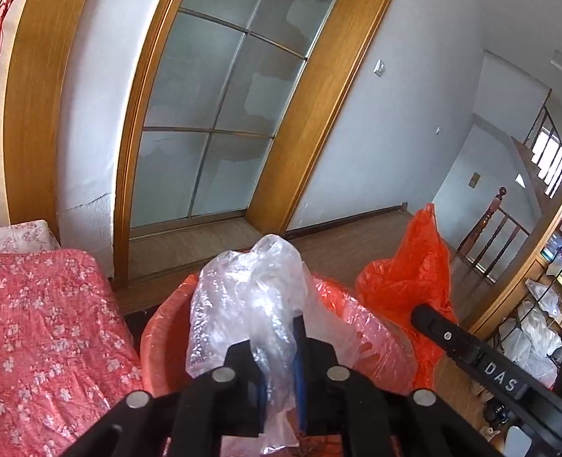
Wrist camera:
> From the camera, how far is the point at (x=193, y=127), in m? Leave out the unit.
1.185
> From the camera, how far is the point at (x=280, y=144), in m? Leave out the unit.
1.549
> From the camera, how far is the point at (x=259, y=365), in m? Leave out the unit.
0.086
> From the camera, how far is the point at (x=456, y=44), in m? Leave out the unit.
1.847
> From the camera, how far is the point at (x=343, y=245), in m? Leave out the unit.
2.052
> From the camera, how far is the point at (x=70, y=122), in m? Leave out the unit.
0.543
